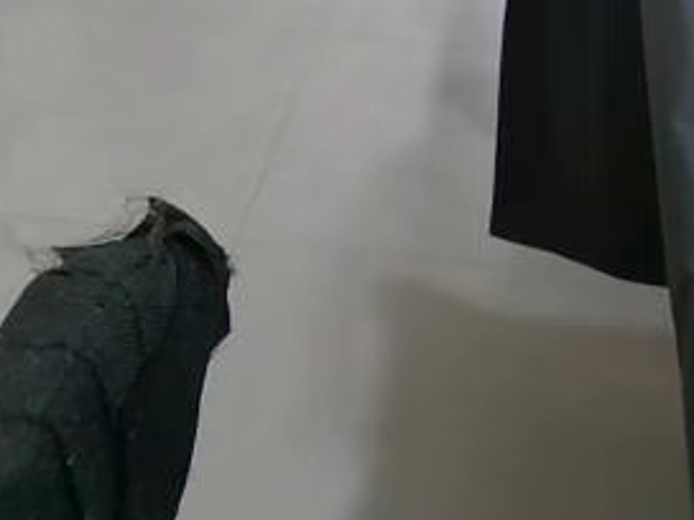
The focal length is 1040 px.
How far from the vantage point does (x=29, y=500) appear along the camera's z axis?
0.224 ft

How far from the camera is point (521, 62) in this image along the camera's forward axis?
86.7 centimetres

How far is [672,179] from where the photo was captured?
27.2 cm

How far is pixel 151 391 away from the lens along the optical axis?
0.086 m

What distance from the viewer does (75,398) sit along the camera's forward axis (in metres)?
0.074

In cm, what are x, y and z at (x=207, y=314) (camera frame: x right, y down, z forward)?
(-1.3, 0.5, 10.0)

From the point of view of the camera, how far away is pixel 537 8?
823 mm

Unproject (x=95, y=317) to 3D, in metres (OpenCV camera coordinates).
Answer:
(-0.018, 0.004, 0.082)

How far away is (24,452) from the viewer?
69 mm

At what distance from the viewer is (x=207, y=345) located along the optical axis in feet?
0.331

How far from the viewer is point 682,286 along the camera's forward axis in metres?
0.239
